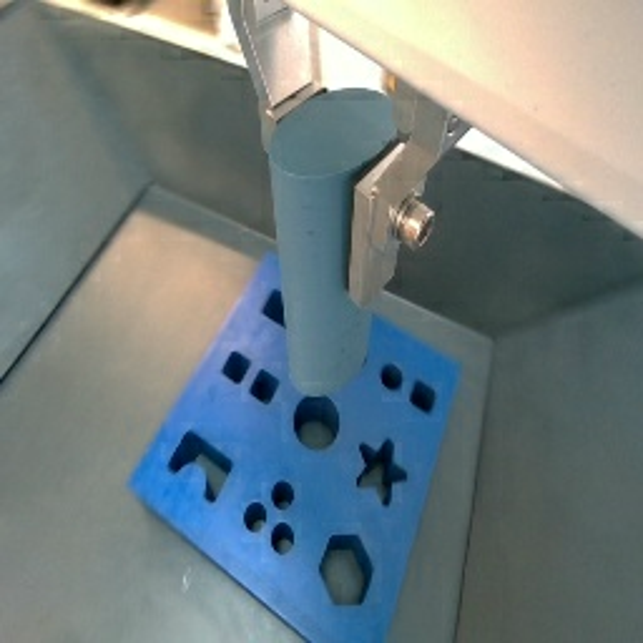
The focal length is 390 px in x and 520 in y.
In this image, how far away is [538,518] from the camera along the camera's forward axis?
33.1 cm

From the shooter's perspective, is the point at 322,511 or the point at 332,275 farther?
the point at 322,511

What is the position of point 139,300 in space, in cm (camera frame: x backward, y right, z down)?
(-47.1, -21.1, -1.9)

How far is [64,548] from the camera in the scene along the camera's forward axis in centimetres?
35.4

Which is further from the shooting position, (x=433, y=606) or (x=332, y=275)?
(x=433, y=606)

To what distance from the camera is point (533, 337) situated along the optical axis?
0.42m

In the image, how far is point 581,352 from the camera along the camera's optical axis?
14.66 inches

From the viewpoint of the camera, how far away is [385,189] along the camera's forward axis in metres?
0.11

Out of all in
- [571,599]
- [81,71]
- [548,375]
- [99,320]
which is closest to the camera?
[571,599]

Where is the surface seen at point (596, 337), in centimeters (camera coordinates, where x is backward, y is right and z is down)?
(-36.9, 26.8, 1.2)

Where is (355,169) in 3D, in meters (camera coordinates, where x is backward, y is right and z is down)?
(-0.113, 0.012, -0.033)

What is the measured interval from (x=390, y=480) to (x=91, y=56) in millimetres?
503

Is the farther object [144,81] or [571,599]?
[144,81]

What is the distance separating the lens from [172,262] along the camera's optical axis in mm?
496

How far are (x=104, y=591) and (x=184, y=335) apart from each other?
0.667 feet

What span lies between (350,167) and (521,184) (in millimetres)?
323

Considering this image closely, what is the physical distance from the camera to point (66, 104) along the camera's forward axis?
18.90 inches

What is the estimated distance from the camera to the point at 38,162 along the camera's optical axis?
0.46 meters

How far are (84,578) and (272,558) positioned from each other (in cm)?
17.7

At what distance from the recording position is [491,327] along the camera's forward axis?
1.507ft

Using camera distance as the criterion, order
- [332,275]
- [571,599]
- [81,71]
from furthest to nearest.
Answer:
[81,71] > [571,599] > [332,275]

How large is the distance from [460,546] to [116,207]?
0.51 m

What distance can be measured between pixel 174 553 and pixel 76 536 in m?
0.09
